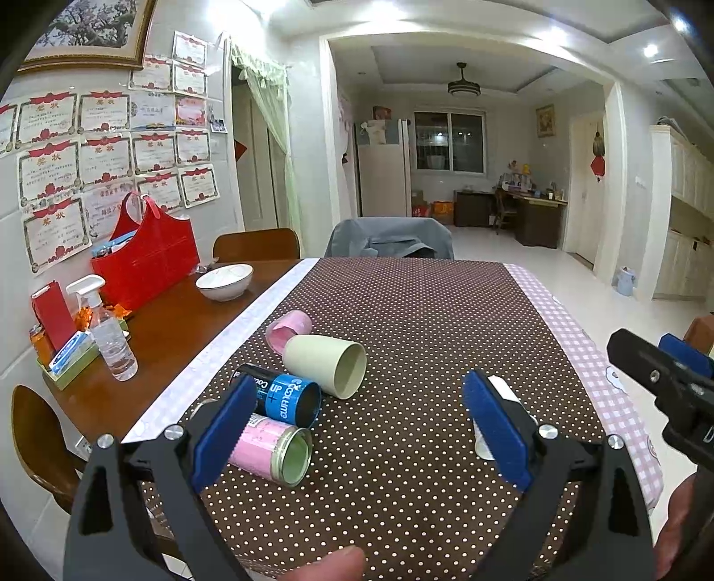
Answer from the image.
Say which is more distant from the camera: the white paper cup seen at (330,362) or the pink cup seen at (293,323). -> The pink cup.
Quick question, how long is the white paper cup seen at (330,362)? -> 12.0 centimetres.
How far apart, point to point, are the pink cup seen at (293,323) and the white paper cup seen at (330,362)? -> 14.3 centimetres.
